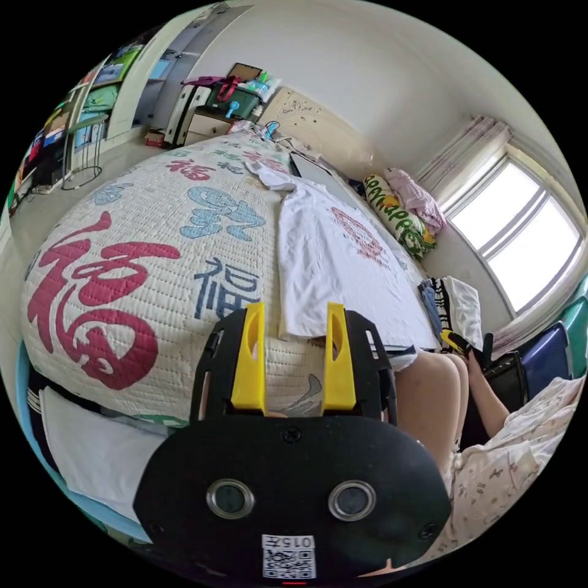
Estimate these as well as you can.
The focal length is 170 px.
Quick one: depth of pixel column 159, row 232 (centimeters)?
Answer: Pixel column 159, row 232 sits about 20.9 cm away.
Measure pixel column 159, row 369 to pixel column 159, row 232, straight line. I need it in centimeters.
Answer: Roughly 20.4 cm in a straight line.
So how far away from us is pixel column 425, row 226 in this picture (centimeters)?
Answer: I'd estimate 165.1 cm.
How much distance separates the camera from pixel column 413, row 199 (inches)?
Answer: Around 59.2 in.
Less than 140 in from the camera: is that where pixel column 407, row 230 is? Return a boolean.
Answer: true
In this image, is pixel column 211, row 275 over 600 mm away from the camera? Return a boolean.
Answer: false
